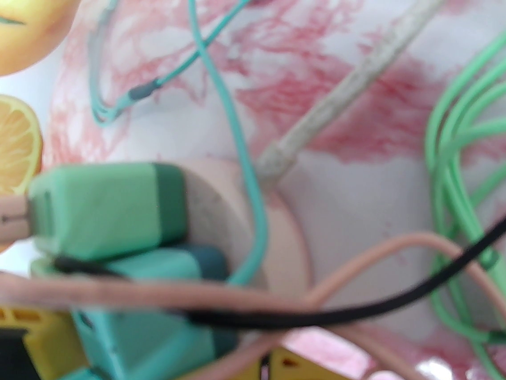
**Scanning this image left to right, as in English, would you reach the teal plug at (147,320) before or after the centre?**
before

**Scanning the photo from top to bottom, which of the teal plug at (147,320) or the socket at (213,200) would you reach last?**
the teal plug

**Which half of the picture would contain the teal plug at (147,320), right or left, after a flip that keeps the left and right edges where they are?**
left

